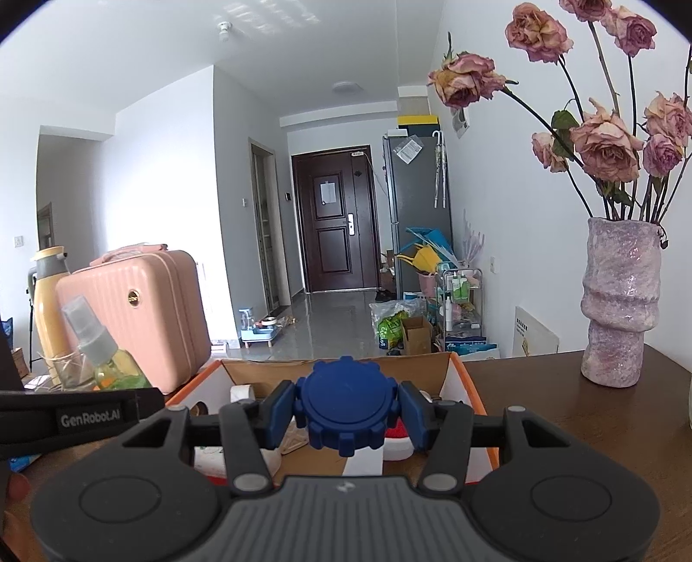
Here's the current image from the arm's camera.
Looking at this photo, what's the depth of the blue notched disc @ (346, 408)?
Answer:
approximately 13 cm
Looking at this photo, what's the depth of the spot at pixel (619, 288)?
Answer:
approximately 31 cm
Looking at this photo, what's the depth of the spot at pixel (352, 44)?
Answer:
approximately 217 cm
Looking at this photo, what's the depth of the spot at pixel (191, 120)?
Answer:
approximately 233 cm
